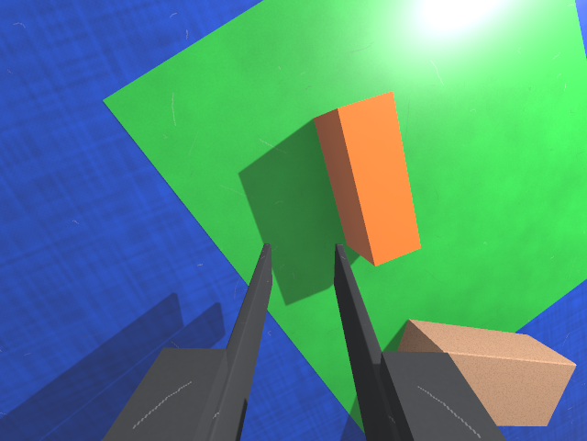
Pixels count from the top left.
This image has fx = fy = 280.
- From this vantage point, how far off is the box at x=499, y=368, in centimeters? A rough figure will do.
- Approx. 19 cm.
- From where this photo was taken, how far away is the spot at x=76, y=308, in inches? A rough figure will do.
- Approx. 6 in.
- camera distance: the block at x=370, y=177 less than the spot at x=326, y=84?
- Yes.
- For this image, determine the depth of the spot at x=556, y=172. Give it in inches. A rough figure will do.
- Approx. 8 in.
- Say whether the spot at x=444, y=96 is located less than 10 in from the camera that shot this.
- Yes.
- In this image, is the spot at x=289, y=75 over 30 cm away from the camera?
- No.
